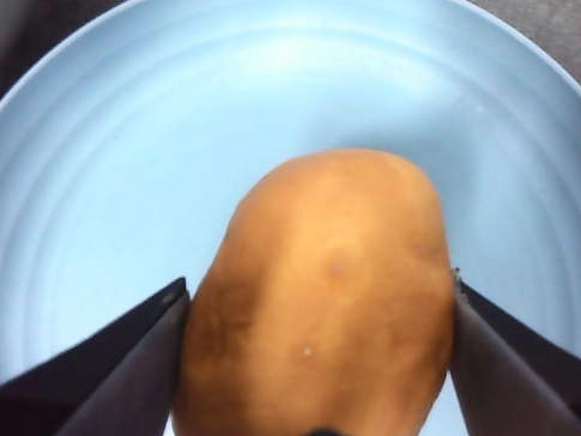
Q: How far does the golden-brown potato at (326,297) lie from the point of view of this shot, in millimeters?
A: approx. 97 mm
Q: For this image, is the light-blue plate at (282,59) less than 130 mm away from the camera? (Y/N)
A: N
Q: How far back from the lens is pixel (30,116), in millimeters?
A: approx. 160 mm
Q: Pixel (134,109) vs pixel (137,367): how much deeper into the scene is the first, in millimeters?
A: approx. 68 mm
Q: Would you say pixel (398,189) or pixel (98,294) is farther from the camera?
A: pixel (98,294)
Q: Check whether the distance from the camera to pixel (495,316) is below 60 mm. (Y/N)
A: N
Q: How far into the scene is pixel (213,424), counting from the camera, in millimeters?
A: approx. 101 mm
